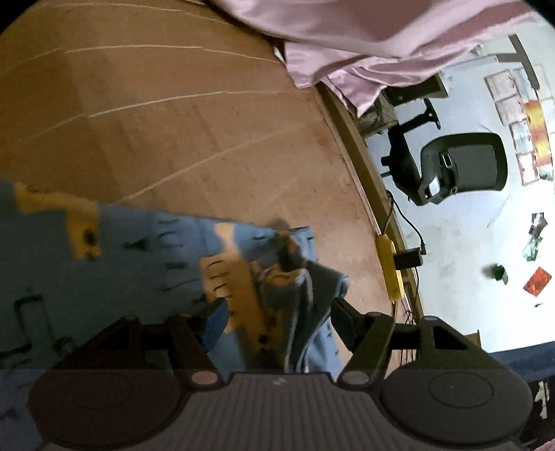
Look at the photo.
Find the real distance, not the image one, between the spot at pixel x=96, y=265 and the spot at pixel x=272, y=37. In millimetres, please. About 462 mm.
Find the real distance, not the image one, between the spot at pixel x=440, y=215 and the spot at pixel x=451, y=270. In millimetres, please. About 537 mm.
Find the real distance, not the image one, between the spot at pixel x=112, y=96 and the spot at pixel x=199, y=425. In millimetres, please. About 182 mm.
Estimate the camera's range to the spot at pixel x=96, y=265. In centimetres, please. About 9.9 cm.
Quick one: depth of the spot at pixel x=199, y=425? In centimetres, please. About 3.9 cm.
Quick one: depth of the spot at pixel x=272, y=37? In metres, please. About 0.363 m.
